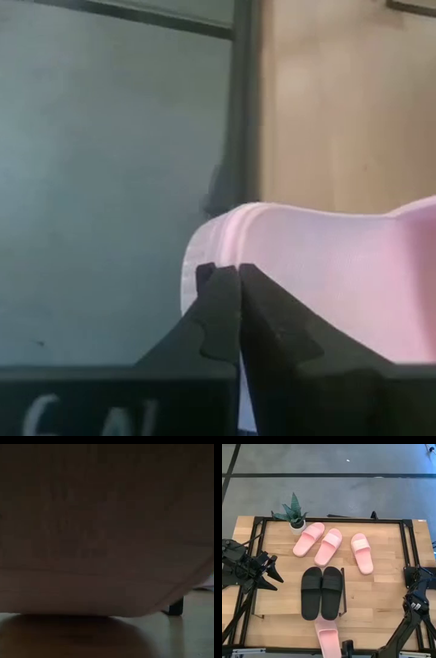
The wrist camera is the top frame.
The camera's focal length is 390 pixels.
Depth estimate for the floor at 39,218, please.
A: 2067 millimetres
B: 247 millimetres
C: 502 millimetres
D: 1018 millimetres
D
The surface at 256,373 and the surface at 53,307: which one is nearer to the camera?
A: the surface at 256,373
B: the surface at 53,307
A
Looking at this photo, is the surface at 197,86 or the surface at 365,298 farther from where the picture was taken?
A: the surface at 365,298
B: the surface at 197,86
B
Need depth of the surface at 91,356 from the camera.
A: 5236 millimetres
B: 1619 millimetres
C: 900 millimetres
D: 2912 millimetres
C
